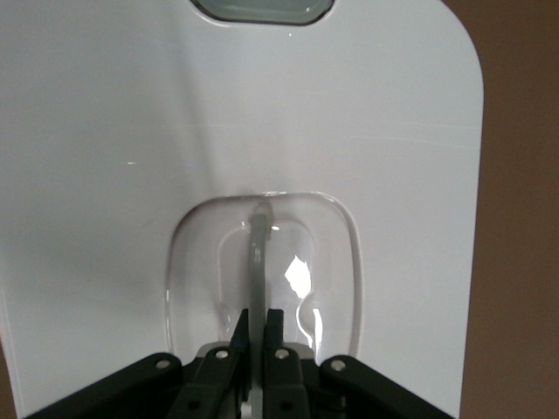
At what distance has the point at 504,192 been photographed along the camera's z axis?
0.359m

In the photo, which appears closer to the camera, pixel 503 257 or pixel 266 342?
pixel 266 342

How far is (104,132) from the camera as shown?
19.4cm

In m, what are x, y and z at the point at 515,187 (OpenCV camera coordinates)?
(0.251, -0.028, 0.360)

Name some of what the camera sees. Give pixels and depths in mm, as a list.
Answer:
- thin handle (258, 253): 146 mm
- lid (231, 262): 157 mm

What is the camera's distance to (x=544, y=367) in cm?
41.1

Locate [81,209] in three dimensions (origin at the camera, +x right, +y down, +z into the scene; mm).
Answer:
(-117, -2, 196)

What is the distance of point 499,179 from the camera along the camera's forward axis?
0.355 m

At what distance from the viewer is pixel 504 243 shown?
36.9cm

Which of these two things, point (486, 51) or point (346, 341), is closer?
point (346, 341)

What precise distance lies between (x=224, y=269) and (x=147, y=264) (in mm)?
35

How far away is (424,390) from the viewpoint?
1.030ft

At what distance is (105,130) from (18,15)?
0.066 meters

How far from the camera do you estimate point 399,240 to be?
0.902 feet

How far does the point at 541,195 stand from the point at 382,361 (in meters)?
0.270

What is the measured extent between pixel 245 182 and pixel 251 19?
0.388ft

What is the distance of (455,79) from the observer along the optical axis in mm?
282

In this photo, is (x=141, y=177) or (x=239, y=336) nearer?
(x=239, y=336)
